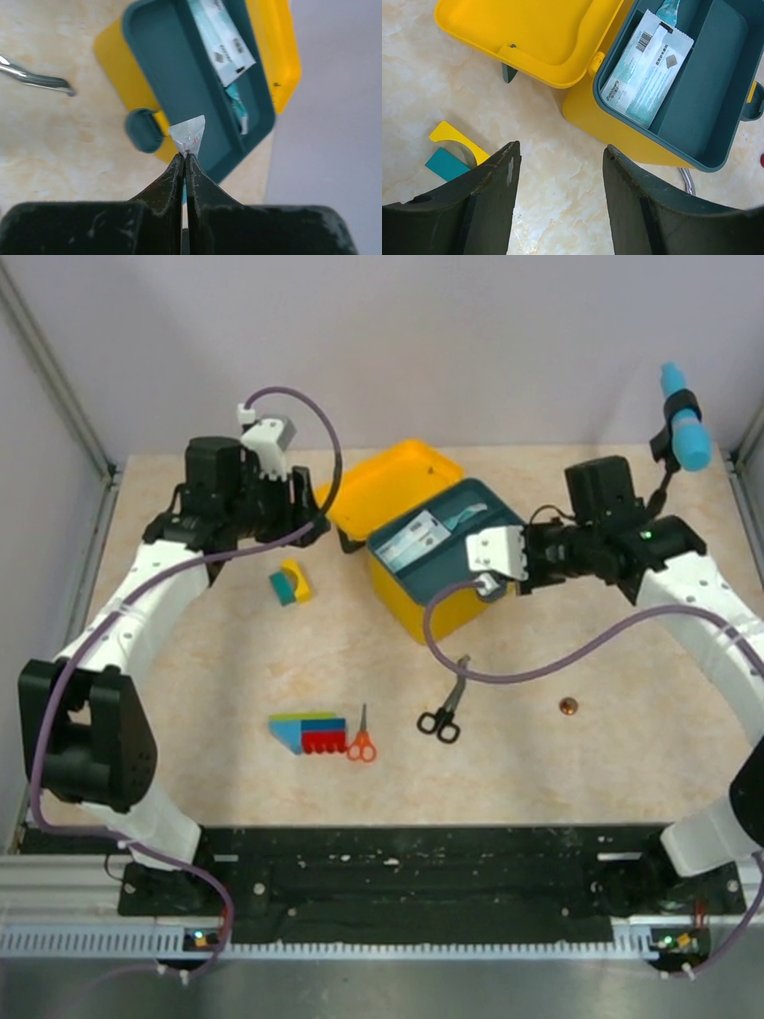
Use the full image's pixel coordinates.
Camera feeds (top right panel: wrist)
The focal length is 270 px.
Hey, is the teal tray at pixel x=719, y=91 within 10 centimetres of your fingertips right now? Return a boolean.
false
